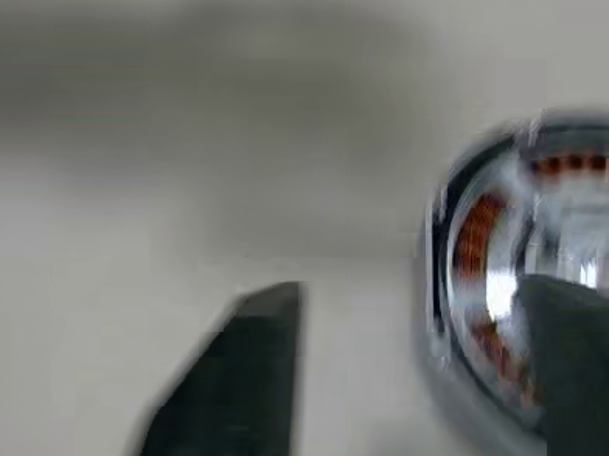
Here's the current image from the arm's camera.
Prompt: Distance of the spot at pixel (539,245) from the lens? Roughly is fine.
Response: Roughly 15 centimetres.

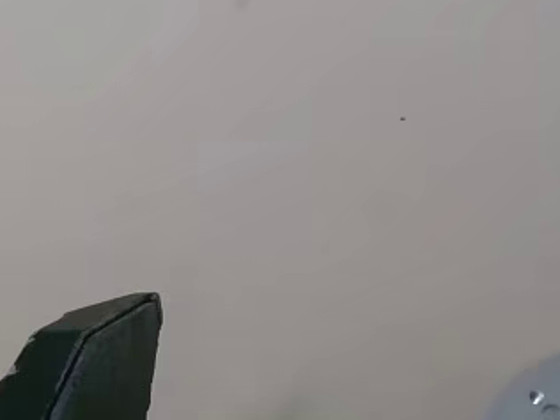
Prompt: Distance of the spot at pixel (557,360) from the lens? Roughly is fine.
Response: Roughly 14 centimetres.

